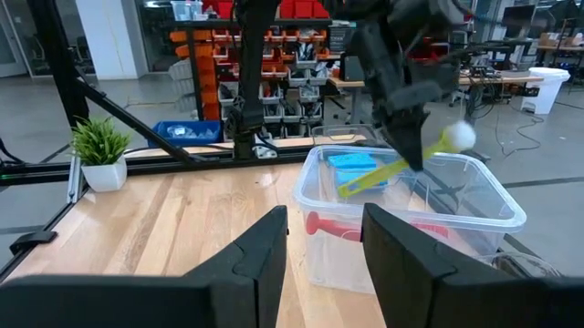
Query: In this image, how far are the gripper's fingertips from the yellow brush at (x=457, y=141)?
(A) 0.372 m (B) 0.560 m
Result: A
